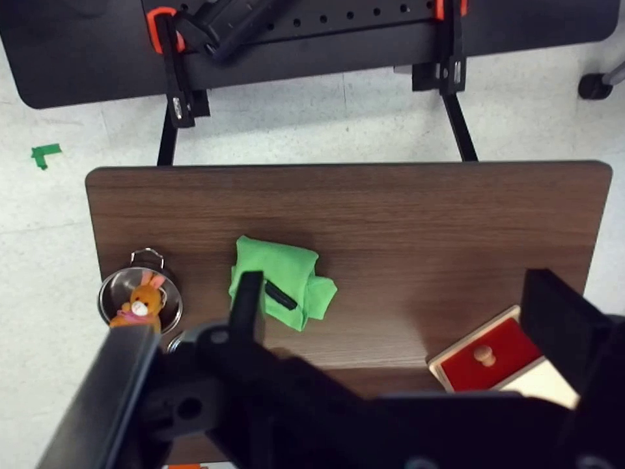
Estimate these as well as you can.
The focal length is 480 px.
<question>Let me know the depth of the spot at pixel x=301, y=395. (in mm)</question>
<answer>About 91 mm</answer>
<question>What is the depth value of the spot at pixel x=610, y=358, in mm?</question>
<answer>About 104 mm</answer>
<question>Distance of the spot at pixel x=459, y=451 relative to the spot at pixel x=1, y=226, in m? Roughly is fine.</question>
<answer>About 1.45 m</answer>
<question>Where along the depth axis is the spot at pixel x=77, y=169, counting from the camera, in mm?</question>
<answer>About 1209 mm</answer>
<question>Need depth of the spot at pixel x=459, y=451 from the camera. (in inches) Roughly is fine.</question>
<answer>About 3 in</answer>
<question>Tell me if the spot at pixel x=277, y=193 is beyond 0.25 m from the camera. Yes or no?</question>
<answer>Yes</answer>
